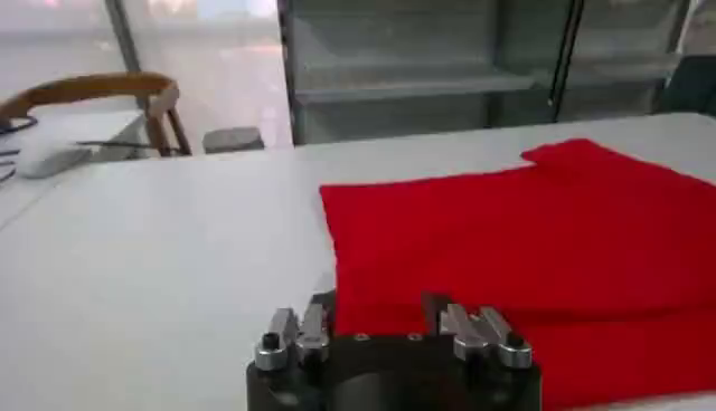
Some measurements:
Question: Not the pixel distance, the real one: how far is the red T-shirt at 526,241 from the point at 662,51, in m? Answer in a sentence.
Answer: The distance separating the red T-shirt at 526,241 and the point at 662,51 is roughly 1.870 meters.

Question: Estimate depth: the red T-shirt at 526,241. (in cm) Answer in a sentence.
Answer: The depth of the red T-shirt at 526,241 is 38.4 centimeters.

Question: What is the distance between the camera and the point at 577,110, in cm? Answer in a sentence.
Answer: The point at 577,110 appears at a camera distance of 160.6 centimeters.

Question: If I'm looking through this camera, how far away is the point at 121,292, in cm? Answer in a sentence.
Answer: From the lens, the point at 121,292 is about 33.7 centimeters away.

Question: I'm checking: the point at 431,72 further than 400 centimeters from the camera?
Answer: No.

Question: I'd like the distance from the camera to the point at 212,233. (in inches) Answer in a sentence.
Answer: From the lens, the point at 212,233 is about 16.4 inches away.

